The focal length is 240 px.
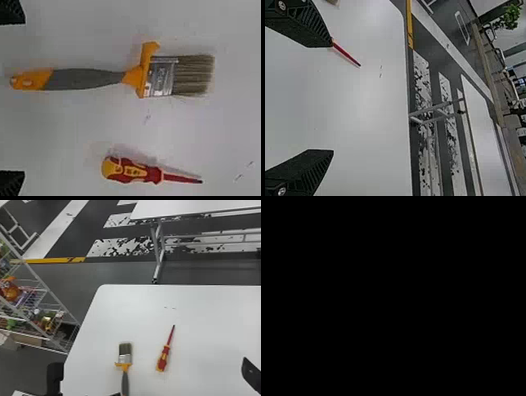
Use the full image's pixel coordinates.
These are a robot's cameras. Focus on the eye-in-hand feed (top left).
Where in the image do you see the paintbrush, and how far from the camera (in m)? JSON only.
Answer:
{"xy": [85, 77], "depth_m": 0.253}

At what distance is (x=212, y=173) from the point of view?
1.436 ft

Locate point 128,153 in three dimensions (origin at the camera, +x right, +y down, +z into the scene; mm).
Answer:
(-4, 79, 351)

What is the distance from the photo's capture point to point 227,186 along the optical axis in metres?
0.478

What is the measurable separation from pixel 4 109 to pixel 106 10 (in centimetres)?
15.3

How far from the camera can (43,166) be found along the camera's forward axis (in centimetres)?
31.9

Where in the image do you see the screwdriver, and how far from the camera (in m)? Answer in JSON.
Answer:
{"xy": [137, 173], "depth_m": 0.340}

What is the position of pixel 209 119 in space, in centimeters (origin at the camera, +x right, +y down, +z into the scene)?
(11.5, 3.1, 36.1)

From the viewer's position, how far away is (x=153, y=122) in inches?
13.11

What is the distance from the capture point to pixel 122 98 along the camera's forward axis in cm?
29.8

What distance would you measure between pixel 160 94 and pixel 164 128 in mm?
70

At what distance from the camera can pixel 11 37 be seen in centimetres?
22.5

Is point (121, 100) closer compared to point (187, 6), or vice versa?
point (187, 6)

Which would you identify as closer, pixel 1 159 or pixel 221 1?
pixel 221 1

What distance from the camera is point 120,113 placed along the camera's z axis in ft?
1.014

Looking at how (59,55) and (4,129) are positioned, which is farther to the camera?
(4,129)

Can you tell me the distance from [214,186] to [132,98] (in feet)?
0.916

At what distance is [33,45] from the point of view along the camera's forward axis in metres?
0.234

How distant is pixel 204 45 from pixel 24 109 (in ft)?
0.726
